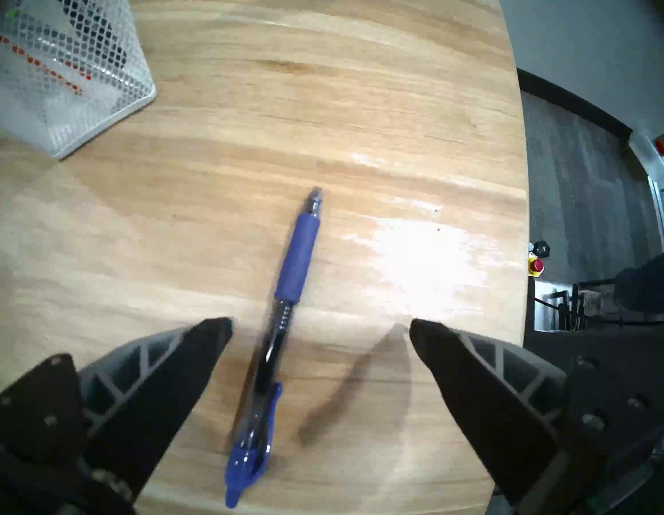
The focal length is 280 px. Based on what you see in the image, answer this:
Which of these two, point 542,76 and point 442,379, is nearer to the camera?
point 442,379

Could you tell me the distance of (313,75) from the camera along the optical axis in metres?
0.153

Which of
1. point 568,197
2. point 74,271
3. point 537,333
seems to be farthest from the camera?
point 568,197

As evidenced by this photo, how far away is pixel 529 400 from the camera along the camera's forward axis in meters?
0.060

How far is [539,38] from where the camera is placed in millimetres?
934

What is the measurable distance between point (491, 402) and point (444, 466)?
7.7 centimetres

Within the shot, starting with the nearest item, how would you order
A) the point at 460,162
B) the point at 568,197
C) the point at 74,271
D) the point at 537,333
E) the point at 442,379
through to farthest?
the point at 442,379, the point at 74,271, the point at 460,162, the point at 537,333, the point at 568,197

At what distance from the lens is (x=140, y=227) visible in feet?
0.398

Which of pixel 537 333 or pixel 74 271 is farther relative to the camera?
pixel 537 333

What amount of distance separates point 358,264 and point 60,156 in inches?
6.58

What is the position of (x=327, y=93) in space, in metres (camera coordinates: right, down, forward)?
(-0.002, -0.093, 0.151)

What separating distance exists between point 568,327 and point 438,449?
0.644m

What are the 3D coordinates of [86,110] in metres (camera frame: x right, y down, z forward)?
(-0.120, -0.071, 0.109)

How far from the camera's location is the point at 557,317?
1.885 ft

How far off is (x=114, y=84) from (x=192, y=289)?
0.107 meters

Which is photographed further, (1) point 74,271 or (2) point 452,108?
(2) point 452,108

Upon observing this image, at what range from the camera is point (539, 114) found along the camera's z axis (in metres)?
1.206

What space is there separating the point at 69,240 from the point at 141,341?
3.41 inches

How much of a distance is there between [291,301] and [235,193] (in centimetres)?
6.0

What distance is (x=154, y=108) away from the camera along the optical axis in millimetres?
135

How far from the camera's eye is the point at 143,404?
0.061 meters

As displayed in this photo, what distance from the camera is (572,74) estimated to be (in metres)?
1.052

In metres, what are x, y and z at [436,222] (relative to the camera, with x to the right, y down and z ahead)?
(0.054, -0.018, 0.142)
